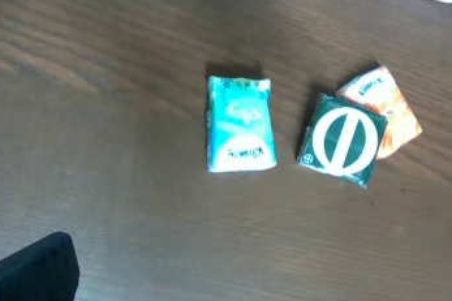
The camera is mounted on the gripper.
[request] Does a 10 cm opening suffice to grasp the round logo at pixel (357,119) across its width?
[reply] Yes.
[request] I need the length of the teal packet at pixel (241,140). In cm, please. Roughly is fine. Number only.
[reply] 7
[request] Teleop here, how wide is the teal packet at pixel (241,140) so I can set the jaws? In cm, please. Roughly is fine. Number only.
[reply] 5
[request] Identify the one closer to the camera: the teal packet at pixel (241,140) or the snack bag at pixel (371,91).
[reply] teal packet
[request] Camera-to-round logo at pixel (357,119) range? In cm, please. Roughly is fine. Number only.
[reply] 36
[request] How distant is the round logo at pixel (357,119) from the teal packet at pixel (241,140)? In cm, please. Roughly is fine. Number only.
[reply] 10
